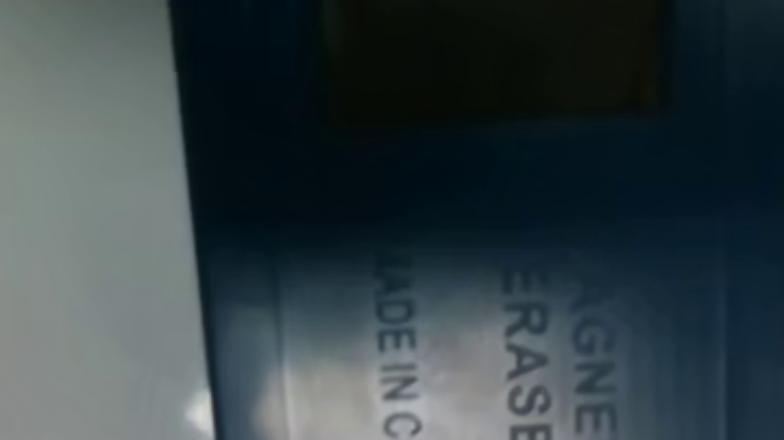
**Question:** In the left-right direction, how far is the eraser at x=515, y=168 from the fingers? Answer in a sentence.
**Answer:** The lateral shift required before the jaws line up with the eraser at x=515, y=168 is 17 millimeters to the right.

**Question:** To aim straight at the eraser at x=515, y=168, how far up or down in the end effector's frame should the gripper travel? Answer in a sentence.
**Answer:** The up/down move of the end effector in its own frame that lines it up with the eraser at x=515, y=168 is 19 millimeters up.

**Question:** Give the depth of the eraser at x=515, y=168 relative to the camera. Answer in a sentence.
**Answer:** In camera coordinates, the eraser at x=515, y=168 has a depth of 117 millimeters.

